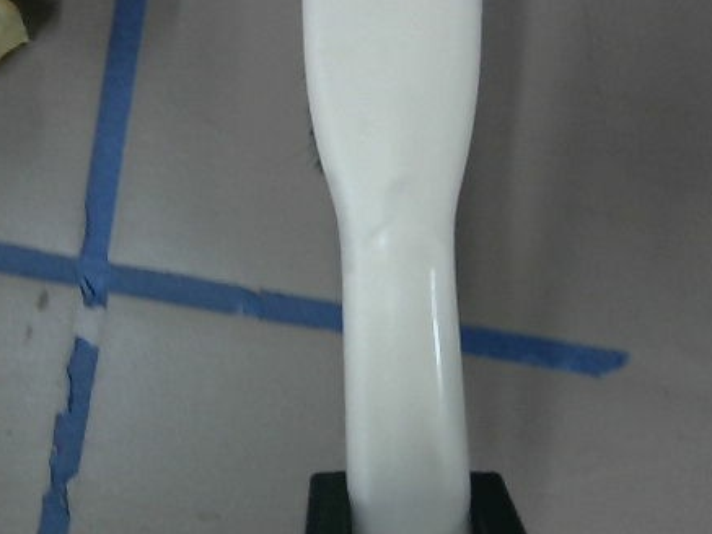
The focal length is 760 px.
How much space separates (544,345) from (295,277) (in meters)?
0.09

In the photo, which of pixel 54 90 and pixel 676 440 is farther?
pixel 676 440

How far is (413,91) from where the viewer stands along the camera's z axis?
0.485 ft

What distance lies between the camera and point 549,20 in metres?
0.24

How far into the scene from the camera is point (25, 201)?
23.8 cm

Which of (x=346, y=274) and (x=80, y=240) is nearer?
(x=346, y=274)

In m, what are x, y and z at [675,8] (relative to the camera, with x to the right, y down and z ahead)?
(0.104, -0.084, 0.245)

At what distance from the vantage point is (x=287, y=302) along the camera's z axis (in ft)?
0.81

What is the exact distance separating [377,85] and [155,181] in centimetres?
11.4

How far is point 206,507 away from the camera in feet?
0.81

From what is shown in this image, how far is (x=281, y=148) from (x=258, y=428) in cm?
9.1

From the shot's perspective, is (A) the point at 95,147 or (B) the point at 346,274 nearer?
(B) the point at 346,274

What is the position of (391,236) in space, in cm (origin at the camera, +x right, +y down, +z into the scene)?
(0.7, -0.6, 14.3)

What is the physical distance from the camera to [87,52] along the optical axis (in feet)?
0.78

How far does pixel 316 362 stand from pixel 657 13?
0.520 feet

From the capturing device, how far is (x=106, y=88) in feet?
0.78

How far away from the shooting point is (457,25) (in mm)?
150

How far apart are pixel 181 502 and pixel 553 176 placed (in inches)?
6.28

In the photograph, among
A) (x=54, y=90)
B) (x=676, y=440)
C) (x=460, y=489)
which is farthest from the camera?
(x=676, y=440)

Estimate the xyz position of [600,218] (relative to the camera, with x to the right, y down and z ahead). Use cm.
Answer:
(8.0, -1.6, 24.8)

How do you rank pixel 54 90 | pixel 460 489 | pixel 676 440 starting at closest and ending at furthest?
pixel 460 489, pixel 54 90, pixel 676 440

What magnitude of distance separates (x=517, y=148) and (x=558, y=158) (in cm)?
1.4

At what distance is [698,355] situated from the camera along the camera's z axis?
256 mm
